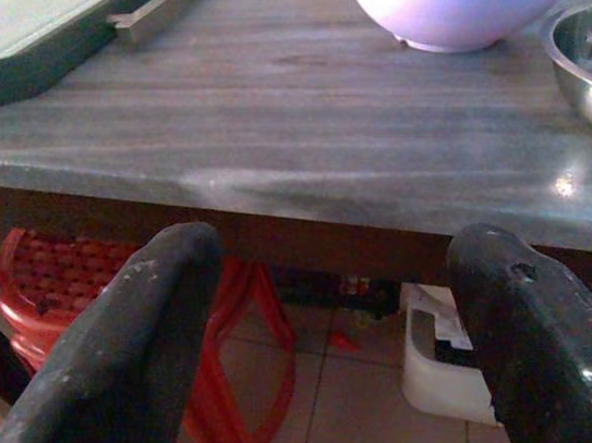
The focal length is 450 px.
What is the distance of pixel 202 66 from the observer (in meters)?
0.261

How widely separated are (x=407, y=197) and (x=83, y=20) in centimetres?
23.8

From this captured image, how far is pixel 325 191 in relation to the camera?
172 mm

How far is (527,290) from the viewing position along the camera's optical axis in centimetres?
7.0

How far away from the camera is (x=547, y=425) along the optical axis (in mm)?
63

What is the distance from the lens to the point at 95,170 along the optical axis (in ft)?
0.632

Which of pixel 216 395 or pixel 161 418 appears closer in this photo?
pixel 161 418

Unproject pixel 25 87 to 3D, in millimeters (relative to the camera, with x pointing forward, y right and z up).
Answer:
(244, -147, 73)

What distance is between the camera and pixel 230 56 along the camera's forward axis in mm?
270

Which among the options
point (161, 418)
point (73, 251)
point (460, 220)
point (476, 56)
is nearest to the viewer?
point (161, 418)

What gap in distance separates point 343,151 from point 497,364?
12.4cm

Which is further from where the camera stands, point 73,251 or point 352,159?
point 73,251

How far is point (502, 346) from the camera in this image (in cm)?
7.6

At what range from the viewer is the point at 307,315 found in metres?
0.914

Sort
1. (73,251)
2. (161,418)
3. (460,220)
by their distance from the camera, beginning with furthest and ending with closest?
(73,251) → (460,220) → (161,418)

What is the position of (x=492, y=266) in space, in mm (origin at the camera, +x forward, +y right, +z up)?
(82, 37, -8)

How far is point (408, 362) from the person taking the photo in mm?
743

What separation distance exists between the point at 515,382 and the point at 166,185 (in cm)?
15.3

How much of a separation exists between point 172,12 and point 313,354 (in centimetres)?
69.6

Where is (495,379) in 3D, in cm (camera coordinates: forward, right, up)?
(7.9, 3.6, -2.9)

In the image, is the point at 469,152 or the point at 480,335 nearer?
the point at 480,335

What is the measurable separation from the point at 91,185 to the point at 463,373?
0.604 meters

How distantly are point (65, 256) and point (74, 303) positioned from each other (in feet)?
0.225
